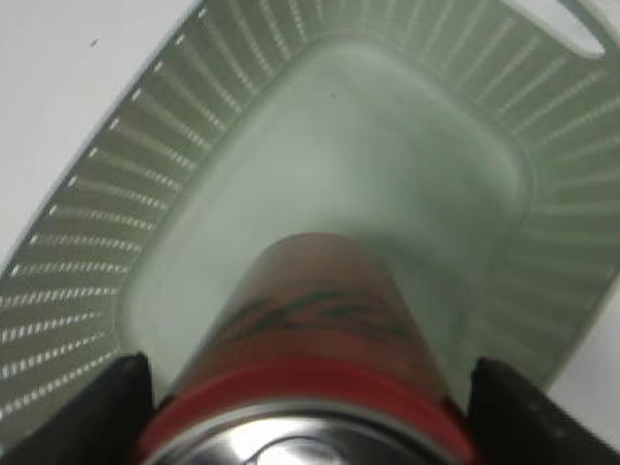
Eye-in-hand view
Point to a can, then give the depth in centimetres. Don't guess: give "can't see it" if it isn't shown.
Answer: column 314, row 334, 10.1 cm
